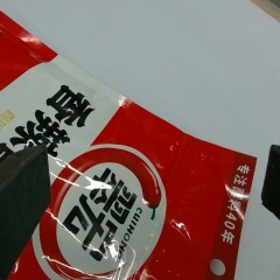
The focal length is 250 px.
**Question:** Say whether the red pouch at [80, 175] is located less than 0.068 m from the camera that shot this.
**Answer:** No

**Question:** Let me know the depth of the spot at pixel [154, 98]. Answer in m. Reply in plain English.
**Answer:** Roughly 0.198 m.

**Question:** Please tell me the depth of the spot at pixel [119, 219] as seen from the camera. Answer in m. Reply in plain English.
**Answer:** About 0.134 m from the camera.

